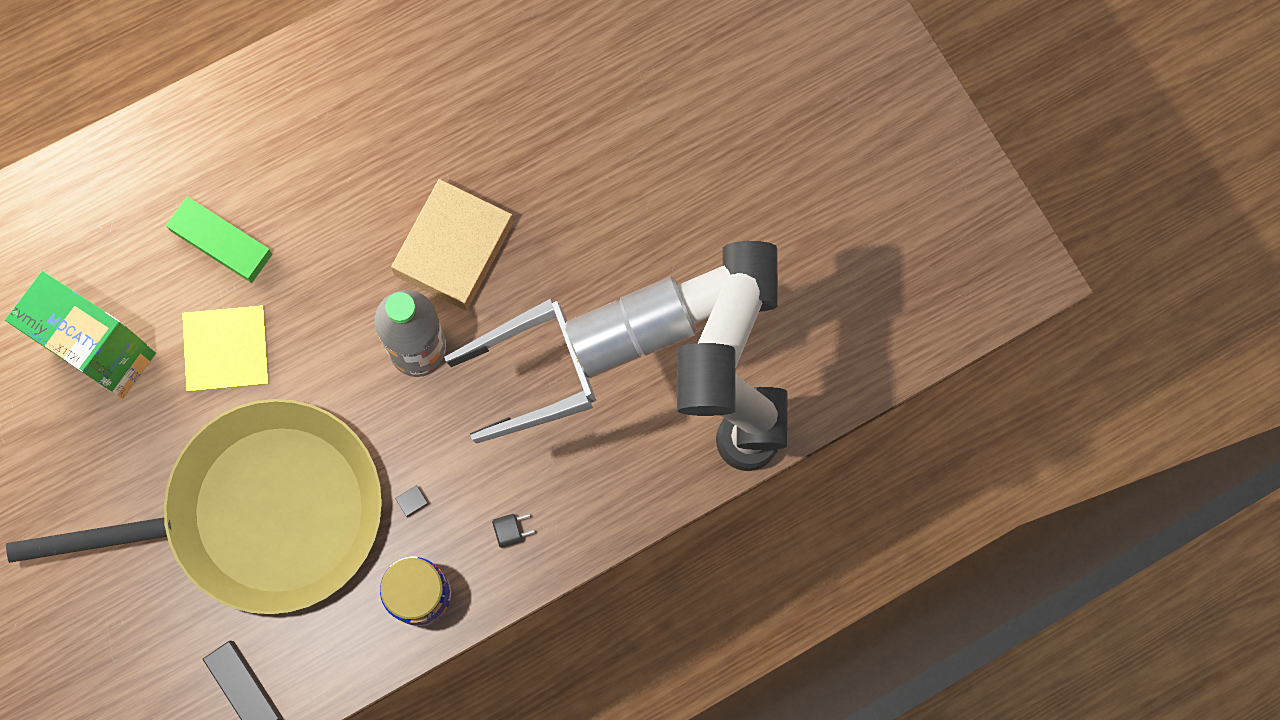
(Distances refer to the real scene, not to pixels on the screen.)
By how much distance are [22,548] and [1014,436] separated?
1.63 meters

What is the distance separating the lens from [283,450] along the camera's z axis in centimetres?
187.7

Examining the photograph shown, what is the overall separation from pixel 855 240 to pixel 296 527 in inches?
28.96

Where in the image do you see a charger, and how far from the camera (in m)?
[509, 530], 1.856 m

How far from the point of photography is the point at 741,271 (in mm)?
1612

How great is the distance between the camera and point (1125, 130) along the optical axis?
287.7 centimetres

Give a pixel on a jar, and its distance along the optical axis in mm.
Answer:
(415, 591), 1749 mm

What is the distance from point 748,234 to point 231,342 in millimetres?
619

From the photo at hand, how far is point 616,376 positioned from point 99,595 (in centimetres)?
63.3

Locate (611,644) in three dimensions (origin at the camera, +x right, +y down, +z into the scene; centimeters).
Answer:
(-4.6, 46.1, 265.8)

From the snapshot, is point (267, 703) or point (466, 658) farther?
point (466, 658)

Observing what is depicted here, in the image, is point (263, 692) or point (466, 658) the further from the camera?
point (466, 658)

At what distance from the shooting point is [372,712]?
261.9cm

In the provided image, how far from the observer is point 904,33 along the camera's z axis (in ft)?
6.62

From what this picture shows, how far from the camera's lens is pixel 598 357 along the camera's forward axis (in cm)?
162.3

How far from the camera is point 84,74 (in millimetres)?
2813

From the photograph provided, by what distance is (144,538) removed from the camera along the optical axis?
5.940ft

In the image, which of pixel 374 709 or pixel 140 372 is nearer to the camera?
pixel 140 372

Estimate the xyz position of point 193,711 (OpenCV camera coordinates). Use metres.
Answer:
(-0.495, 0.390, 1.818)
